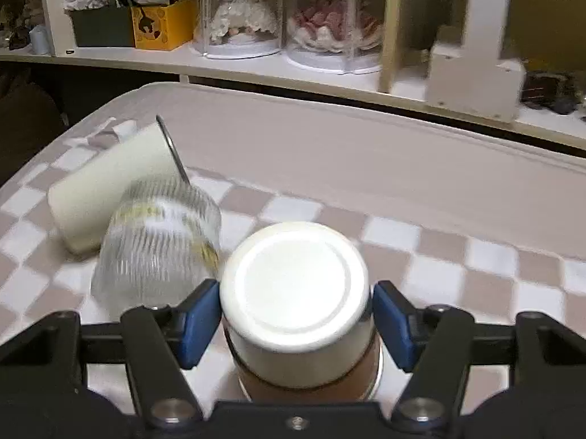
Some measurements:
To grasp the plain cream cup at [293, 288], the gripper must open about 41 mm.
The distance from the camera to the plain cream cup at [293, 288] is 118 mm.
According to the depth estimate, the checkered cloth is 278 mm from the camera.
